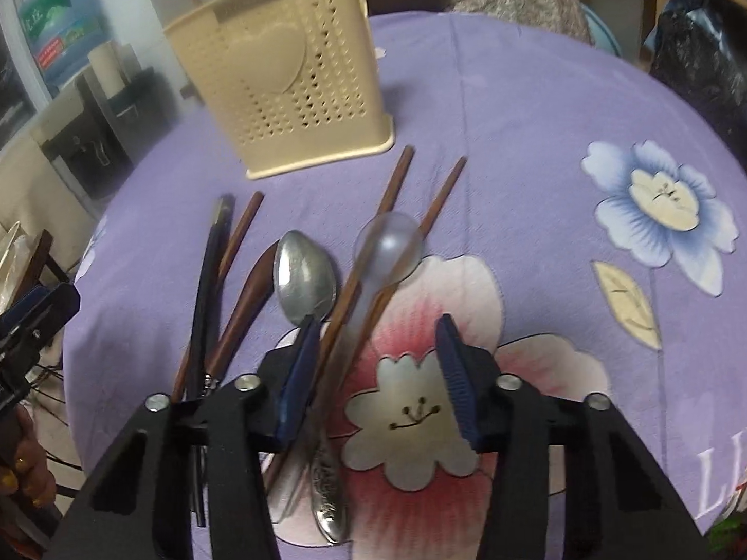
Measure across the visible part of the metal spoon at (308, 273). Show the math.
True size ≈ 3.5 cm
Endpoints: (273, 284), (336, 266)
Size in the image = √((336 - 273)² + (284 - 266)²) = 66 px
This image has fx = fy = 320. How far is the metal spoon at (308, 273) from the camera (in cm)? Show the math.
Depth = focal length × true size / size in the image = 320 × 3.5 / 66 = 17.0 cm
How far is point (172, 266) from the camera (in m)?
0.214
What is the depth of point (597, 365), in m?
0.110
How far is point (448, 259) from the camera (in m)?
0.167
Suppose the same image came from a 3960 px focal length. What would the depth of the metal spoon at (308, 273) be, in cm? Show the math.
Depth = focal length × true size / size in the image = 3960 × 3.5 / 66 = 210.0 cm
